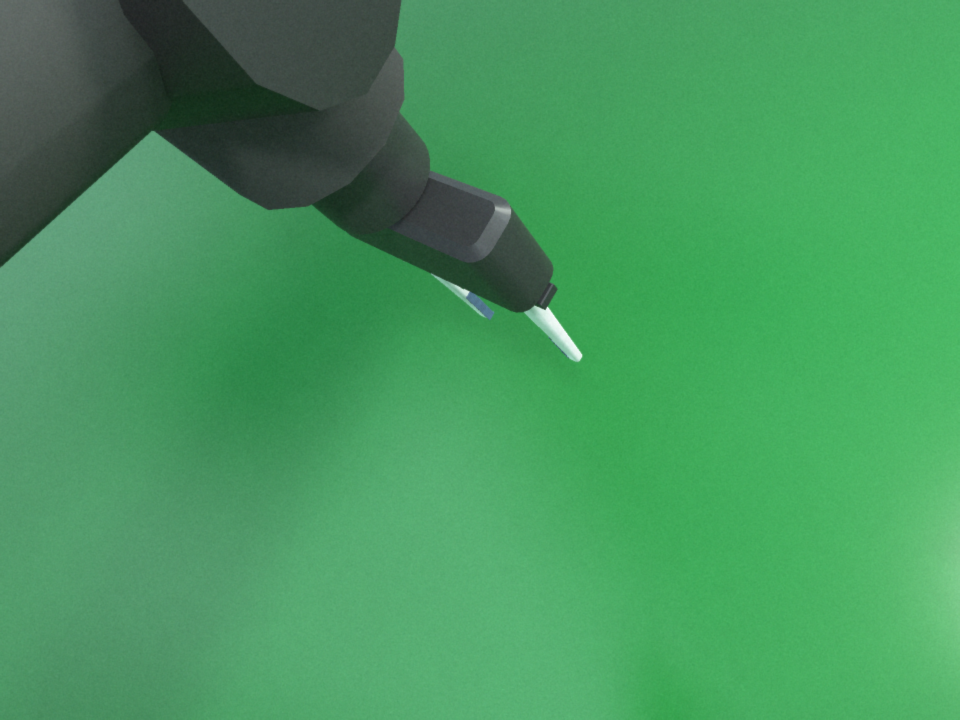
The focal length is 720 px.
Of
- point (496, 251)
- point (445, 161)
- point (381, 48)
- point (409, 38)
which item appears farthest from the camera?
point (409, 38)

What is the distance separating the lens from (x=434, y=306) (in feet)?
2.653

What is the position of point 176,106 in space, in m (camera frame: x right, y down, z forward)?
(-0.066, -0.055, 0.156)

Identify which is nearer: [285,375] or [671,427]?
[671,427]

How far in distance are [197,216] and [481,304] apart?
0.841 meters

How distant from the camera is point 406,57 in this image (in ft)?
3.901

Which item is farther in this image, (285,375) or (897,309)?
(285,375)

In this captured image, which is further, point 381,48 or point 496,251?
point 496,251

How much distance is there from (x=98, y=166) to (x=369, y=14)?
2.89 inches

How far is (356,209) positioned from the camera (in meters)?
0.238

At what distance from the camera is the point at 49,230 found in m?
1.226

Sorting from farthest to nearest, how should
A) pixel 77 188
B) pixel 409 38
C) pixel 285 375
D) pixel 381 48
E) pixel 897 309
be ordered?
pixel 409 38, pixel 285 375, pixel 897 309, pixel 381 48, pixel 77 188

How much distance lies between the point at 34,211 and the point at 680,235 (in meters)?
0.698

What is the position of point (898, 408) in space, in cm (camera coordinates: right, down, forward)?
(32.9, 3.8, 56.8)

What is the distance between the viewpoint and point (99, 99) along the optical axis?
128mm

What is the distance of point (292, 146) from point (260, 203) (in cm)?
3.1

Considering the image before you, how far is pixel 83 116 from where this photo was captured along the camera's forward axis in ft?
0.412

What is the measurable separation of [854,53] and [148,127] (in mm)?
904

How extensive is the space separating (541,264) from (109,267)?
3.316 ft

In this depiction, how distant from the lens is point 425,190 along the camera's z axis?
0.252m

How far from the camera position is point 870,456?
55.3 cm

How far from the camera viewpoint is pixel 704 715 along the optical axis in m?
0.484

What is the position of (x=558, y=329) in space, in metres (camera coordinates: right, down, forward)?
(0.037, -0.014, 0.337)
